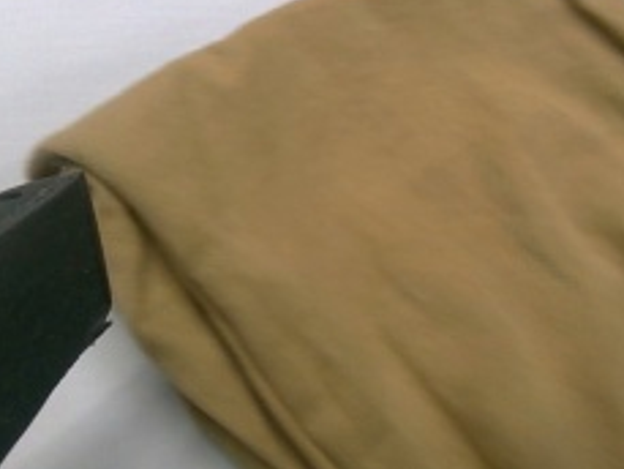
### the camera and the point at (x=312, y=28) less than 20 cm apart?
Yes.

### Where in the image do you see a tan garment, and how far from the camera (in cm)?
(x=453, y=290), 14.0 cm

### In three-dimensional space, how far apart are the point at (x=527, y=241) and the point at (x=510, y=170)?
About 2.0 cm.

